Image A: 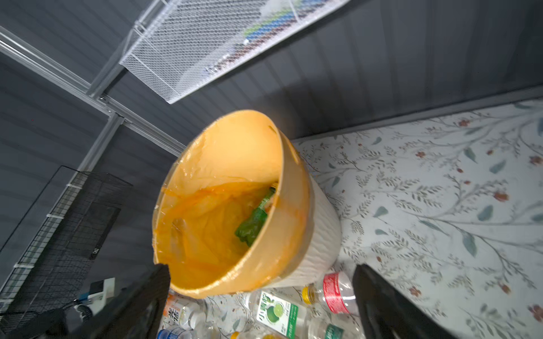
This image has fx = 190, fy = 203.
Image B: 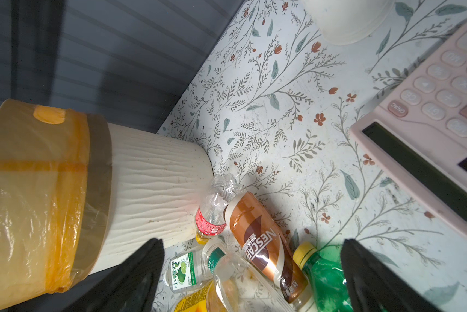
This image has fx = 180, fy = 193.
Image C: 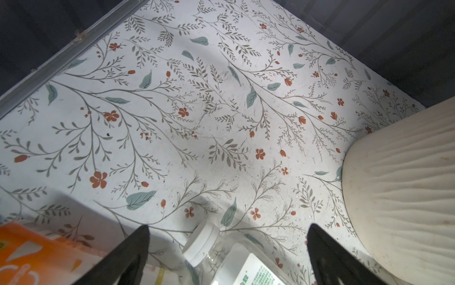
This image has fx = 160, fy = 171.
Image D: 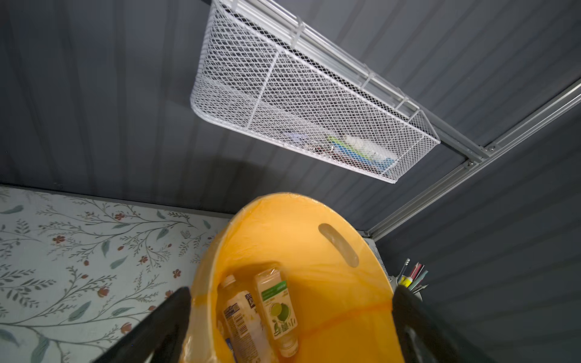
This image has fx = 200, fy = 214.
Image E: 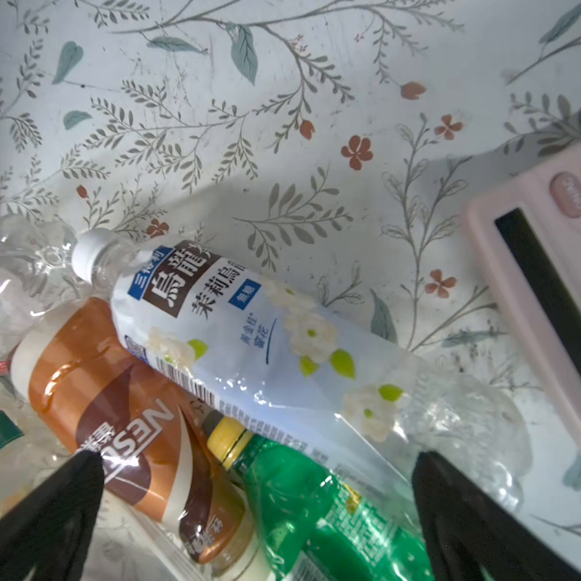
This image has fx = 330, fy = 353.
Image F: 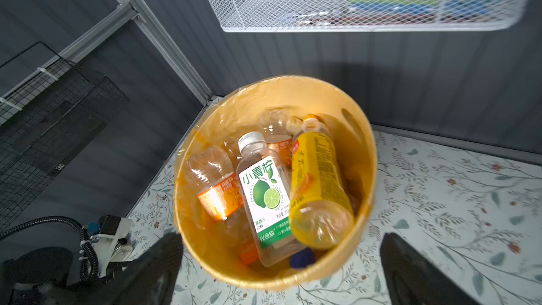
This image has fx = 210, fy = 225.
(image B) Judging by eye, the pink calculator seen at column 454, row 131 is 15.3cm from the camera.
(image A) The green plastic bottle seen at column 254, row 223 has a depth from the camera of 45.5cm.
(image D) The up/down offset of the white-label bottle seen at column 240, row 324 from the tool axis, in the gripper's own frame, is 31.0cm down.
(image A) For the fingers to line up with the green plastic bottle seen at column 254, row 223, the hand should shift 1.3cm left.
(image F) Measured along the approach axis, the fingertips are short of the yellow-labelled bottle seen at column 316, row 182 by 9.8cm.
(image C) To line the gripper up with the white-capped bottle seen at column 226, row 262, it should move 0.0cm left and 9.5cm down.
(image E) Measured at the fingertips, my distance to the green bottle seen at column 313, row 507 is 8.9cm.
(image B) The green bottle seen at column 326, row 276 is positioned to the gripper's right.
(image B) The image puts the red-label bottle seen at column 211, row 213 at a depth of 30.7cm.
